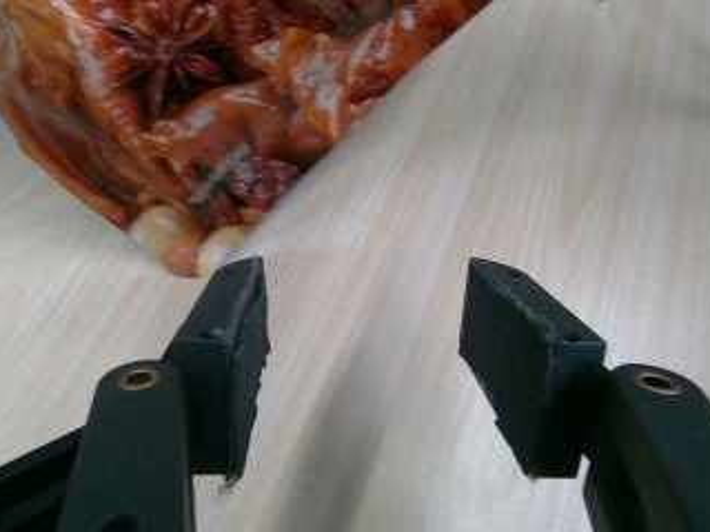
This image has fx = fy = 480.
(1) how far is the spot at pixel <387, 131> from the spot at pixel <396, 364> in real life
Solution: approximately 0.102 m
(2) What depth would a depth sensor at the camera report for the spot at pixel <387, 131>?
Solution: approximately 0.205 m
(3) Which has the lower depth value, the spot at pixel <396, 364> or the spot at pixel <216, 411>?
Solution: the spot at pixel <216, 411>
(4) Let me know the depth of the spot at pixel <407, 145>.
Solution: approximately 0.201 m
